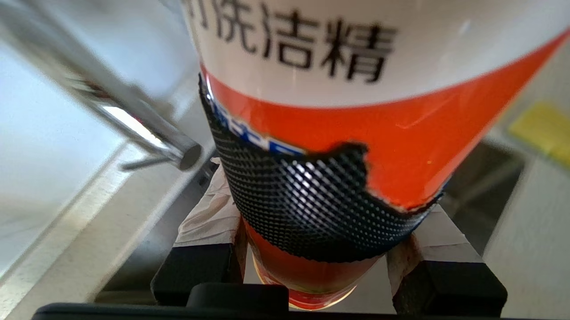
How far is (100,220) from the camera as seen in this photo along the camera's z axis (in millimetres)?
459

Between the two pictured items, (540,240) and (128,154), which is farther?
(128,154)

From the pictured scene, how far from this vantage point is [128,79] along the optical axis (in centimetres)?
38.8

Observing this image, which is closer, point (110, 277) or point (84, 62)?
point (84, 62)

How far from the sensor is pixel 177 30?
41.7 cm

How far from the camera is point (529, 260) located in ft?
1.052

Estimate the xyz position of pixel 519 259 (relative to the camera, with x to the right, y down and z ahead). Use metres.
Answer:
(0.266, 0.107, 0.323)

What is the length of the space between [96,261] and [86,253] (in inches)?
0.96

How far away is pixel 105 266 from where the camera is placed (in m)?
0.428

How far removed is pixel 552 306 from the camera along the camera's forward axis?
0.986ft

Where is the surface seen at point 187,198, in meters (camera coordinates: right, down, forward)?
(-0.163, 0.057, 0.486)

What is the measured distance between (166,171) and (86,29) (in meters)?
0.229

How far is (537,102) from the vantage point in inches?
14.96

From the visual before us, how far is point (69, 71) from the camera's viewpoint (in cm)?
30.2

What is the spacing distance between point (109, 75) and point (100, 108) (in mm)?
49

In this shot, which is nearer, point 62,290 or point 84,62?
point 84,62

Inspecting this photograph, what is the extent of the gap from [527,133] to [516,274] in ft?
0.582

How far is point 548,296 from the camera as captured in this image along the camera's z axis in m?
0.305

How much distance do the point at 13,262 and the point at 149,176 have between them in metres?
0.203

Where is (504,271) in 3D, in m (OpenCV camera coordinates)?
(0.246, 0.120, 0.319)

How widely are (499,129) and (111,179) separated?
22.84 inches
